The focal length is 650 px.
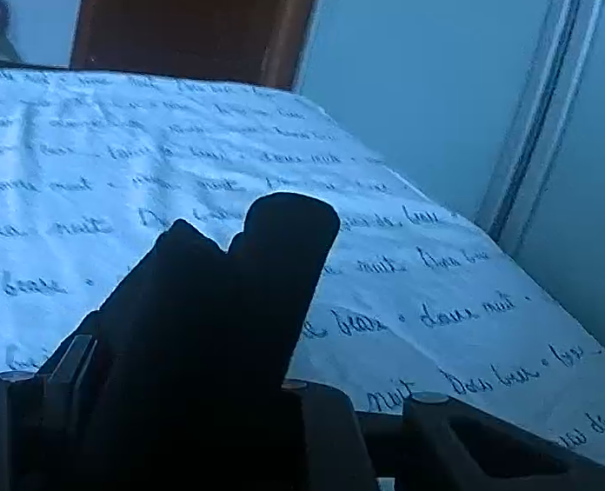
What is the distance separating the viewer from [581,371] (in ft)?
1.36

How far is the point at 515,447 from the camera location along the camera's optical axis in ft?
0.27

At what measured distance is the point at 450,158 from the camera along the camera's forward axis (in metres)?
1.10

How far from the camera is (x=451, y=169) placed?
1099mm

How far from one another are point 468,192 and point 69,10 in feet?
5.99

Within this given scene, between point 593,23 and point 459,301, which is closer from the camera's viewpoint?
point 459,301

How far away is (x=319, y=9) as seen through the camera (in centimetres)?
147.1

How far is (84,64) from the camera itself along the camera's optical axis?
7.618 feet

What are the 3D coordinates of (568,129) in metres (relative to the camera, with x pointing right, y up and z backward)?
(0.395, 0.158, -0.874)

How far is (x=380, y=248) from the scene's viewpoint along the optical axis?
506mm

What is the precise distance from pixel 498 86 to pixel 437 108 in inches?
6.07

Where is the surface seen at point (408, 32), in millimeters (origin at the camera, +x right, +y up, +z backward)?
(217, 406, -1199)

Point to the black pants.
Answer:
[216,341]

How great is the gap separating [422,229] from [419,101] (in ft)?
2.25

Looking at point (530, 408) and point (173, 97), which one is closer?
point (530, 408)

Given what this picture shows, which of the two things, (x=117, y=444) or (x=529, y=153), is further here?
(x=529, y=153)

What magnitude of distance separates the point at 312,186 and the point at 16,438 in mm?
508

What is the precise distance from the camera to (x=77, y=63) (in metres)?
2.33
